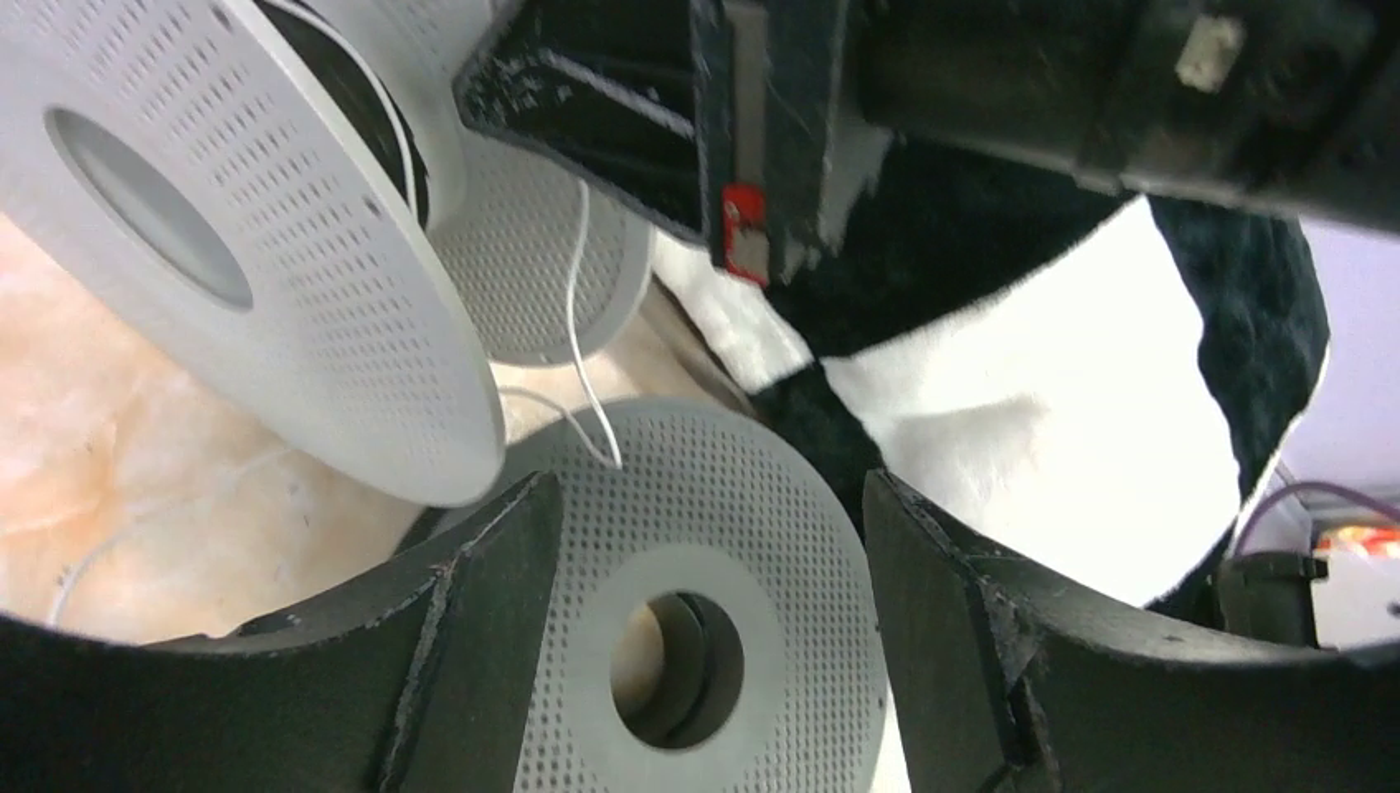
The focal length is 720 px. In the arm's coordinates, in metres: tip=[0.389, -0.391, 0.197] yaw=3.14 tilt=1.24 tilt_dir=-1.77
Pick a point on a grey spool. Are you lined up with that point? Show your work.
Grey spool: pixel (717, 521)
Spot straight below the gripper: (498, 560)
Offset right in the picture: about 0.067 m
Offset up in the picture: about 0.012 m
Picture right, in the arm's axes = (cos(yaw), sin(yaw)) = (cos(3.14), sin(3.14)) = (-1.000, 0.002)
Picture up, in the arm's axes = (-sin(yaw), cos(yaw)) = (-0.002, -1.000)
Move = offset right * picture right + offset up * picture up = 0.067 * (-1.000, 0.002) + 0.012 * (-0.002, -1.000) = (-0.067, -0.012) m
Target = tip + move = (0.389, -0.391) + (-0.067, -0.012) = (0.322, -0.403) m
Distance to move = sqrt((-0.067)^2 + (-0.012)^2) = 0.068 m
Lined up (within 0.02 m)? 0.068 >= 0.02, so no
